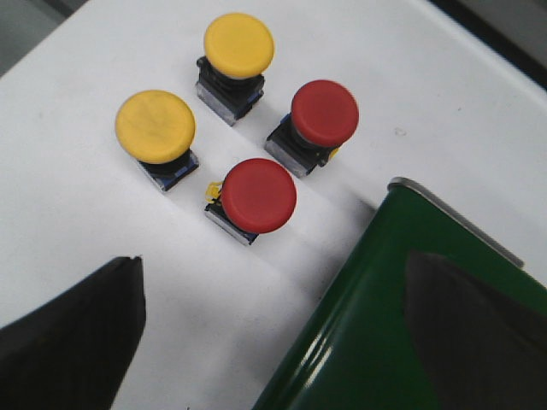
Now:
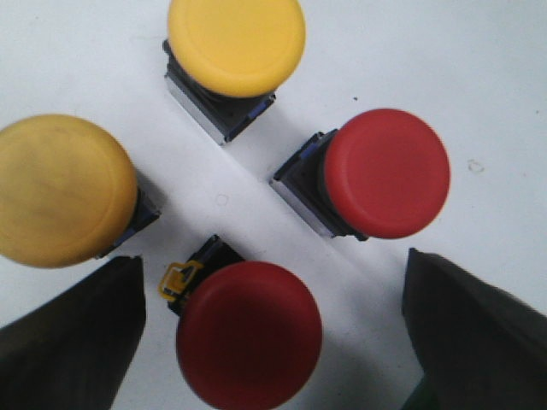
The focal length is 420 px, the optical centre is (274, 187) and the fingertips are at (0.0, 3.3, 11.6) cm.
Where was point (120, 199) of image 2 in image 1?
[189, 129]
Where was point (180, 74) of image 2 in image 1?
[207, 77]
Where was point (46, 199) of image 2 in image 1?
[153, 127]
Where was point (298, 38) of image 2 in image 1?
[270, 46]
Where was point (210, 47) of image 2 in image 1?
[226, 52]
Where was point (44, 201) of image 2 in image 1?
[152, 128]
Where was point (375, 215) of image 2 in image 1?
[319, 132]
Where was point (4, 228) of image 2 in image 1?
[134, 141]
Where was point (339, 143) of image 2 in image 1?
[297, 99]
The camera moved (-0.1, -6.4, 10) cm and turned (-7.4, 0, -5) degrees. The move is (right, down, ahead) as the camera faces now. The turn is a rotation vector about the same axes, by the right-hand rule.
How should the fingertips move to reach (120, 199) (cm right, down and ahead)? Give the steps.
Match in image 1: (189, 129)
Lens distortion: small
With the camera's turn undone = (189, 129) rotated by (7.4, 0, 5) degrees = (195, 65)
Shift in y = 65 - 199 = -134 px
Pixels from centre = 65 - 187 = -122 px
Depth = (focal length × move down - pixels from centre × move ahead) / shift = (420 × (-6.4) - (-122) × 10) / (-134) = (-2688 - (-1220)) / (-134) = -1468 / (-134) = 11.0 cm
Right of the camera = (x - centre x) × depth / focal length = (120 - 274) × 11.0 / 420 = -4.0 cm
Down from the camera = (y - centre y) × depth / focal length = (199 - 187) × 11.0 / 420 = 0.3 cm
From the fingertips = (right, down, depth) - fingertips = (-4.0, 0.3, 11.0) - (0.0, 3.3, 11.6) = (-4.0, -3.0, -0.6) cm
Between the fingers? no
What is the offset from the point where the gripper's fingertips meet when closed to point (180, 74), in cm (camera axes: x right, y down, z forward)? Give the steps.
Match in image 1: (207, 77)
Lens distortion: small
With the camera's turn undone = (207, 77) rotated by (7.4, 0, 5) degrees = (217, 11)
Shift in y = 11 - 74 = -63 px
Pixels from centre = 11 - 187 = -176 px
Depth = (focal length × move down - pixels from centre × move ahead) / shift = (420 × (-6.4) - (-176) × 10) / (-63) = (-2688 - (-1760)) / (-63) = -928 / (-63) = 14.7 cm
Right of the camera = (x - centre x) × depth / focal length = (180 - 274) × 14.7 / 420 = -3.3 cm
Down from the camera = (y - centre y) × depth / focal length = (74 - 187) × 14.7 / 420 = -4.0 cm
From the fingertips = (right, down, depth) - fingertips = (-3.3, -4.0, 14.7) - (0.0, 3.3, 11.6) = (-3.3, -7.3, 3.1) cm
Between the fingers? no
